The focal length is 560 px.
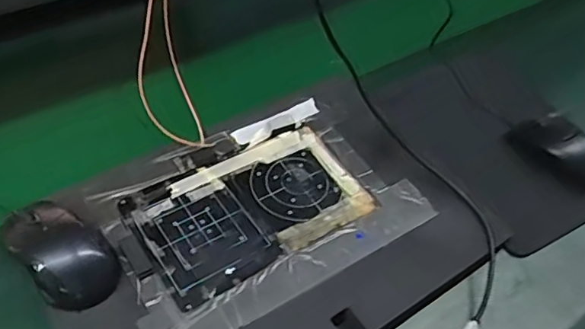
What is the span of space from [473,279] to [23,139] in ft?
1.891

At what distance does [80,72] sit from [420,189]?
1.485 ft

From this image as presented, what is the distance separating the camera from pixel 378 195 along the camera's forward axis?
54.8cm

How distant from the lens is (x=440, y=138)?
31.16 inches

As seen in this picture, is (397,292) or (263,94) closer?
(397,292)

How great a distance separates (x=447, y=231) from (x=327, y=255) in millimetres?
141

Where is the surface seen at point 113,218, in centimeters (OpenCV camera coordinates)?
(-15.8, 4.8, 49.0)

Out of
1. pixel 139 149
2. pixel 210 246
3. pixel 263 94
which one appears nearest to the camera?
pixel 210 246

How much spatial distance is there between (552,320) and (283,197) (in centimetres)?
26.8

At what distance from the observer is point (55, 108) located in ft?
2.389

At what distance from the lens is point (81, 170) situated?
745mm

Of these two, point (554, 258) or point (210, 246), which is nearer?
point (210, 246)

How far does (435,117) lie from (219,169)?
13.94 inches

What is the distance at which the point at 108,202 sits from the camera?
50.0 centimetres

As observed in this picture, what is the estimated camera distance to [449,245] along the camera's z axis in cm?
55.5

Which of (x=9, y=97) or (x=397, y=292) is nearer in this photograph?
(x=397, y=292)

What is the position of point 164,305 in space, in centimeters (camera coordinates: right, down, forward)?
(-10.3, 11.3, 44.5)

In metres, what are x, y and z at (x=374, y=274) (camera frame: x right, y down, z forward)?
(0.089, 0.120, 0.614)

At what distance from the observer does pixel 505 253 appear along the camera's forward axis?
54.5 centimetres

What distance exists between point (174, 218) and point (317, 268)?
13.5 cm

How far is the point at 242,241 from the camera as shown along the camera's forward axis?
496mm

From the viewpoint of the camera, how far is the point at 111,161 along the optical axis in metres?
0.740

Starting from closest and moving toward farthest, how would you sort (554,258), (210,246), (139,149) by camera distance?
(210,246), (554,258), (139,149)
